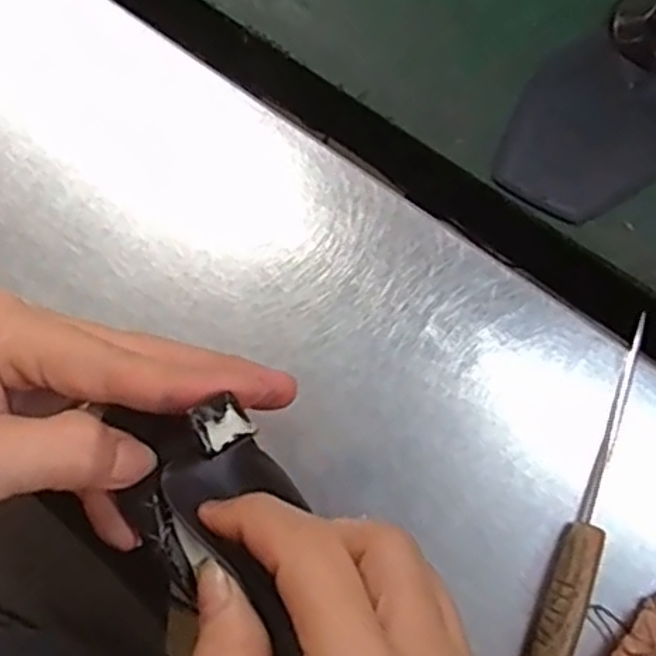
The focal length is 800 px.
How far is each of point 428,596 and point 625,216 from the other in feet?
0.822

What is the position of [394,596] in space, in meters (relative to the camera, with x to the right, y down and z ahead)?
(0.019, 0.076, 0.235)

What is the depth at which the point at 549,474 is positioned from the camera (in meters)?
0.362

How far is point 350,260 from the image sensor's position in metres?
0.385

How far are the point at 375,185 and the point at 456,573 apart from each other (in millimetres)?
185

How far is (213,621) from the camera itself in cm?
23.6

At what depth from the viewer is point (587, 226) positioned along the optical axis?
407 millimetres

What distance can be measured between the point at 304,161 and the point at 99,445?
0.206 meters

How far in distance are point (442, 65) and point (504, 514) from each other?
236 mm

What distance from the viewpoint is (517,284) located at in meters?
0.383

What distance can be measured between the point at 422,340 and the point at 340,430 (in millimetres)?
56

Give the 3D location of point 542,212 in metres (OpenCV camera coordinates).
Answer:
(0.110, -0.060, 0.409)

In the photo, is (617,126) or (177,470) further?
(617,126)

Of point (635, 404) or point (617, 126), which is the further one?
point (617, 126)

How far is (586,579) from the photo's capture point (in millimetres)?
342

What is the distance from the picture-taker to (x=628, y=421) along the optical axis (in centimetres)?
37.3

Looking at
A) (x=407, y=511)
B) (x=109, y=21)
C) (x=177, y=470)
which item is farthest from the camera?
(x=109, y=21)

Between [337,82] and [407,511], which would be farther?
[337,82]

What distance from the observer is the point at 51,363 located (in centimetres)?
24.2

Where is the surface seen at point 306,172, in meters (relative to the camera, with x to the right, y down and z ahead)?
(-0.011, -0.078, 0.397)

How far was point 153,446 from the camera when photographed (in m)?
0.259

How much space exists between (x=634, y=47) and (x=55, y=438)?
14.00 inches

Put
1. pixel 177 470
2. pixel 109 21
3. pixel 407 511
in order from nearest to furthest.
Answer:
1. pixel 177 470
2. pixel 407 511
3. pixel 109 21
